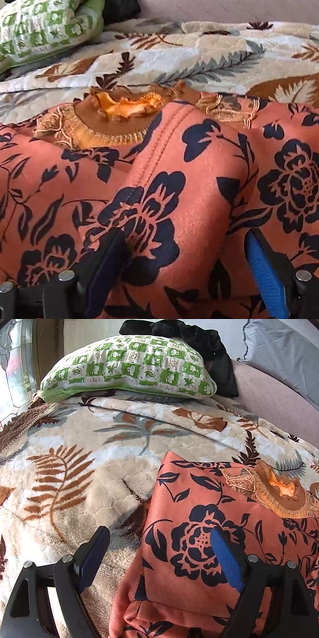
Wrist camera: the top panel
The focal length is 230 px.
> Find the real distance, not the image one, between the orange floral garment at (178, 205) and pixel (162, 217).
1.1 cm
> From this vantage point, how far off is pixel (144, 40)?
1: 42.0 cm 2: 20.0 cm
1
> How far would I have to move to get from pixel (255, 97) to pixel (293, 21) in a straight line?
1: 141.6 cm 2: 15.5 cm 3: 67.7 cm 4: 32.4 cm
4
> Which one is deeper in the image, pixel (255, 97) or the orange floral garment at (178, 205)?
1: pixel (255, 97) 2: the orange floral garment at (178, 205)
1
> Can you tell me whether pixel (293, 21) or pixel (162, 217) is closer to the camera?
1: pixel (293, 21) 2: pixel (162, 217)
2
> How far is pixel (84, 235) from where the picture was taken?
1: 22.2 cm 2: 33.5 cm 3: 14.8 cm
3
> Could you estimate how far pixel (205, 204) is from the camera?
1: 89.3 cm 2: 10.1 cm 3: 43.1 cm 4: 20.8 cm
2
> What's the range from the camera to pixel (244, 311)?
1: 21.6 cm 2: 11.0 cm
2
